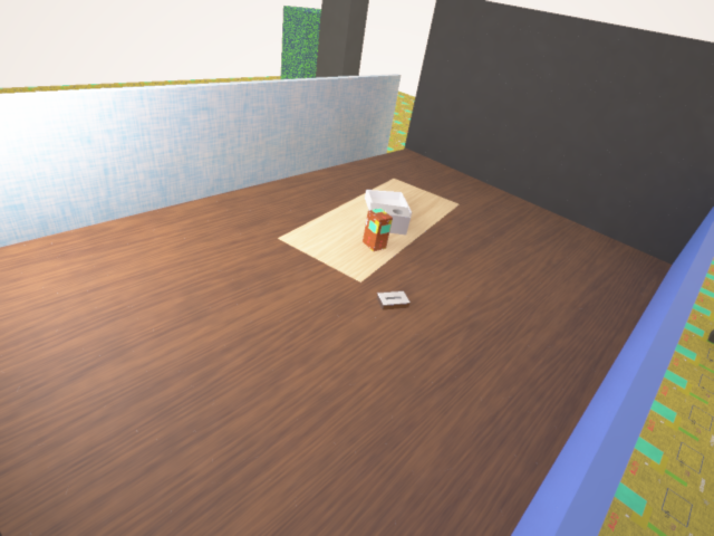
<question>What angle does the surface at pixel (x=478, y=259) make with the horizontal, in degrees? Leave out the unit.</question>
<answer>0</answer>
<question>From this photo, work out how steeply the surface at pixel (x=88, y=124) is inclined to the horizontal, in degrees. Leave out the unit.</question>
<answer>90</answer>
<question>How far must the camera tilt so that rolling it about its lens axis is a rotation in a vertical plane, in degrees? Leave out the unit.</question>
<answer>35</answer>
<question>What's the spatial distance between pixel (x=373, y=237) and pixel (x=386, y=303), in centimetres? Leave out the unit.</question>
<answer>22.5</answer>
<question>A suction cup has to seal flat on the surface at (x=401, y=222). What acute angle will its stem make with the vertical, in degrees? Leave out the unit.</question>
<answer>89</answer>
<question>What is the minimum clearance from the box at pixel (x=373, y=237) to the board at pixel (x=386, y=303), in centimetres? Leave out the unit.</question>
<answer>17.5</answer>
